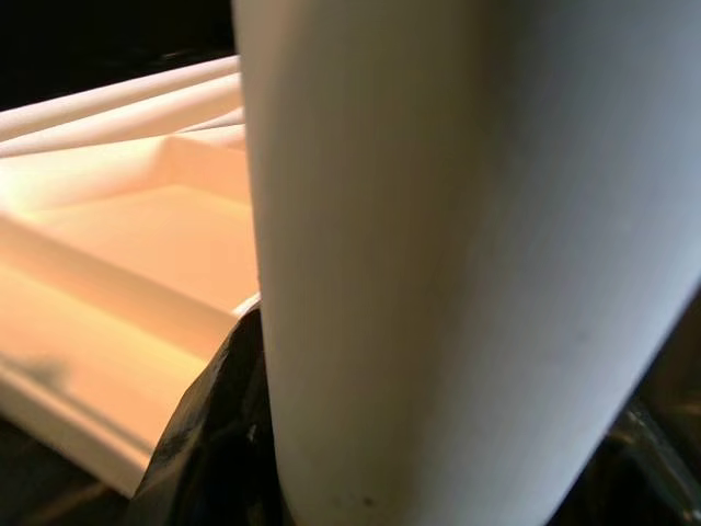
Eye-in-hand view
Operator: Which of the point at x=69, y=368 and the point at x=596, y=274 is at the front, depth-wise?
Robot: The nearer one is the point at x=596, y=274.
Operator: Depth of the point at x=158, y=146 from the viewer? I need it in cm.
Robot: Approximately 25.6cm.
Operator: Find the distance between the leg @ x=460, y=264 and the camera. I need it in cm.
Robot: It's roughly 4.7cm from the lens.
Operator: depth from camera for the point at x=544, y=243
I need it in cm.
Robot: 4.5cm.
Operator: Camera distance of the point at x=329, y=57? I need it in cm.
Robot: Approximately 4.3cm.
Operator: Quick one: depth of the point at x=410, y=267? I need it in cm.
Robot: About 4.8cm from the camera.
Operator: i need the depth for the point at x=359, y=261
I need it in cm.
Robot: Roughly 5.0cm from the viewpoint.
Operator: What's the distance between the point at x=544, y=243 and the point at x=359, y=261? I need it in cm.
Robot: 1.9cm or so.
